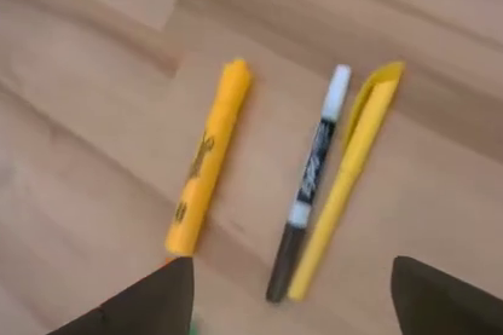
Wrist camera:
- the yellow highlighter at (379, 88) horizontal side vs hand: right
- the yellow highlighter at (379, 88) offset from the gripper tips along pointing direction: 11.8 cm
